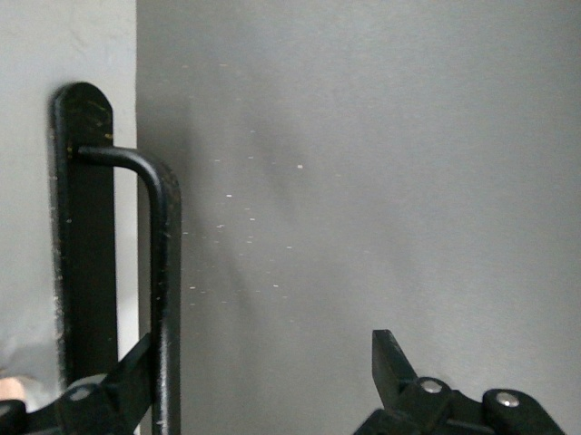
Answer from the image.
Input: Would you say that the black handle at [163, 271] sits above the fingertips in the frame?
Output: yes
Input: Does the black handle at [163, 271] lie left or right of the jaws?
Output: left
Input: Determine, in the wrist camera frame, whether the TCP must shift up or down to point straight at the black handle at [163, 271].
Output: up
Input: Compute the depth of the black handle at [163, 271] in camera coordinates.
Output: approx. 116 millimetres
